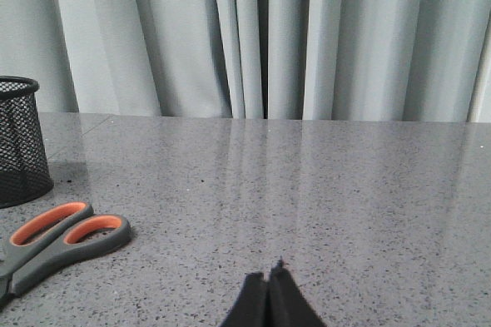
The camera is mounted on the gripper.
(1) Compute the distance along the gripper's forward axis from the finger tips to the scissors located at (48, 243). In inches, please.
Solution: 6 in
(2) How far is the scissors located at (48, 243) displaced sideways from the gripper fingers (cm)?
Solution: Left by 15 cm
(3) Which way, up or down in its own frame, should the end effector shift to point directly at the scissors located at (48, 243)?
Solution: Down
